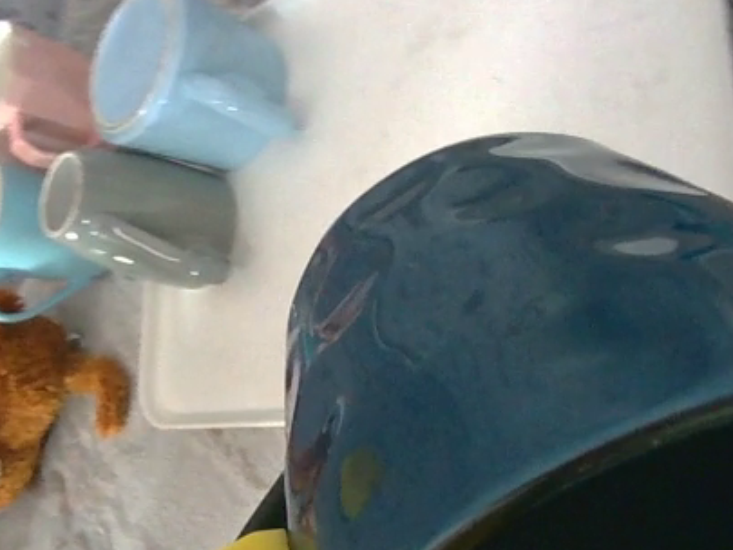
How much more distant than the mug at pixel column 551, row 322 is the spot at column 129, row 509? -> The spot at column 129, row 509 is farther by 0.420 m.
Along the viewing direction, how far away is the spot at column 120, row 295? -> About 0.547 m.
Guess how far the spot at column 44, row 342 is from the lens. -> That's 0.541 m.
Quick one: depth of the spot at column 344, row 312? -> I'd estimate 0.091 m.
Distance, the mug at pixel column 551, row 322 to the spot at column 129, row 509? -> That's roughly 0.488 m.
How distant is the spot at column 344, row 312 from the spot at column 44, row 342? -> It's about 0.518 m.
